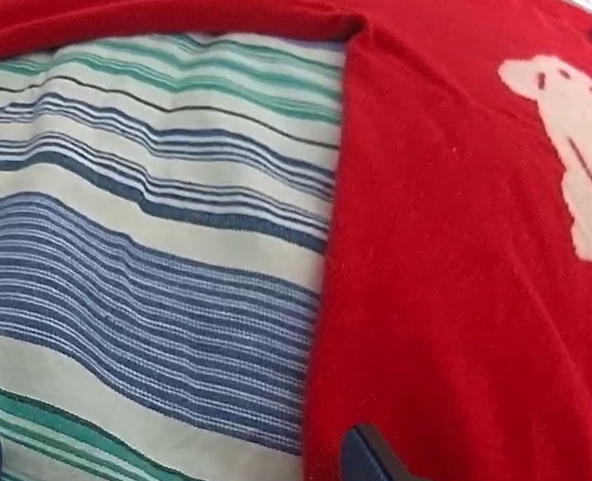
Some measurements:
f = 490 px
What distance separates the point at 517,167 from the camera (centimeters)? Answer: 19.5 centimeters.
Range to the point at 264,108 (centimeters)? Answer: 18.4 centimeters.
Compare the depth of the point at 128,262 and the point at 263,459; which is closer to the camera? Answer: The point at 263,459.
Does the point at 238,444 or the point at 217,160 sit farther from the camera? Answer: The point at 217,160.
